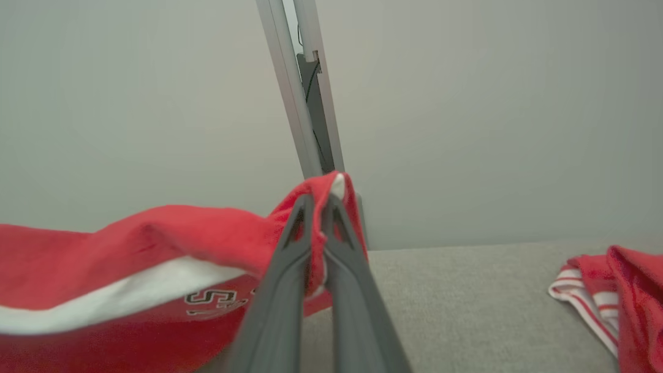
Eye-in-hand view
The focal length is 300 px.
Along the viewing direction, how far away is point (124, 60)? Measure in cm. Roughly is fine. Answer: 51 cm
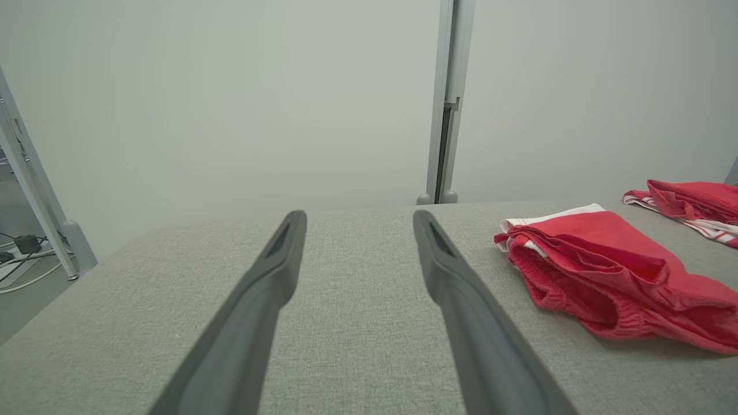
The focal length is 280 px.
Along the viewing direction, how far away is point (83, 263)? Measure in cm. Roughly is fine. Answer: 83 cm
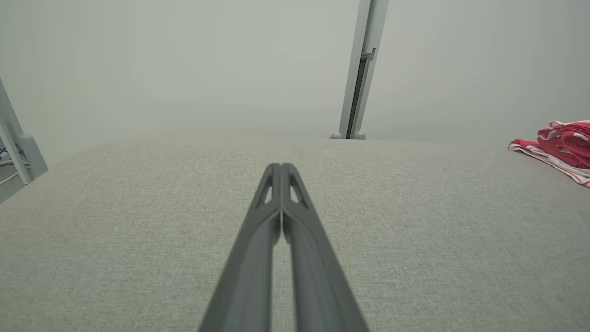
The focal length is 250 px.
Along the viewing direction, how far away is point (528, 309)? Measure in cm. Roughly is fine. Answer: 20 cm
